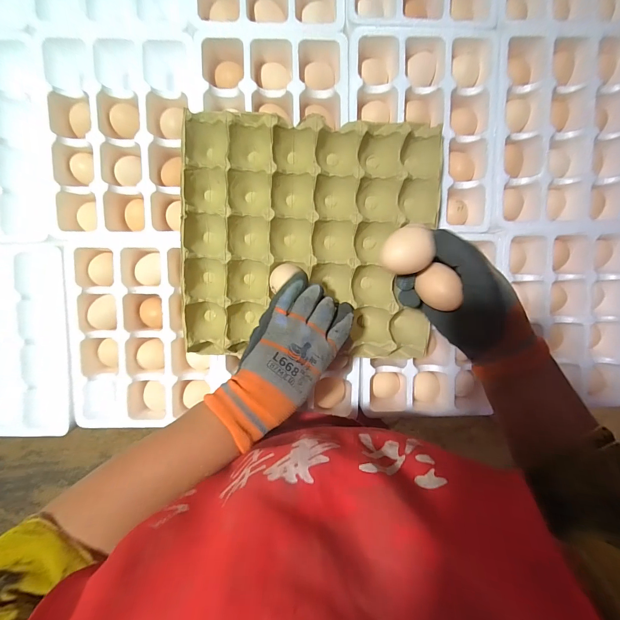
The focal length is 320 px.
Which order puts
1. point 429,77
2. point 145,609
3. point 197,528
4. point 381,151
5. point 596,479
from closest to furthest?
1. point 145,609
2. point 197,528
3. point 596,479
4. point 381,151
5. point 429,77

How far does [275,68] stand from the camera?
1.346ft

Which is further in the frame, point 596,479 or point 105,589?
point 596,479

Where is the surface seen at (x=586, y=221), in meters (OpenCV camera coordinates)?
(0.373, -0.119, 0.432)

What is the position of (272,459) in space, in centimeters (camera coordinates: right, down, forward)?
(-2.9, 11.2, 24.1)

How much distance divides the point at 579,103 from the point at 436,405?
447 millimetres

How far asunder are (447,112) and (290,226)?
0.246 metres

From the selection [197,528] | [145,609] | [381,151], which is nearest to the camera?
[145,609]

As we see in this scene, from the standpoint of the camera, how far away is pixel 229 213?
0.357 metres

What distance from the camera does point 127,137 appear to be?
0.419 m

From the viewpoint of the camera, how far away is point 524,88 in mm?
410

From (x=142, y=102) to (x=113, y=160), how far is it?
79 mm

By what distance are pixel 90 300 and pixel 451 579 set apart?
465 millimetres

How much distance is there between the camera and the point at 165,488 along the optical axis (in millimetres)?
254

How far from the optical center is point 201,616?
138mm

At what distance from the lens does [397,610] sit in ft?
0.481

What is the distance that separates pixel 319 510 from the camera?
7.52 inches

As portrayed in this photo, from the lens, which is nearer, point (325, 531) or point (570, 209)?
point (325, 531)

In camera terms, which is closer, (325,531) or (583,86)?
(325,531)

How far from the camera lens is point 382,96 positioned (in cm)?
42.1

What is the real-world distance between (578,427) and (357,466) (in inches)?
7.42

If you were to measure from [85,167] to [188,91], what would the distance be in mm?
180

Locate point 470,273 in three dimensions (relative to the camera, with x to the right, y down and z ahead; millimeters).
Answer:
(135, -30, 268)
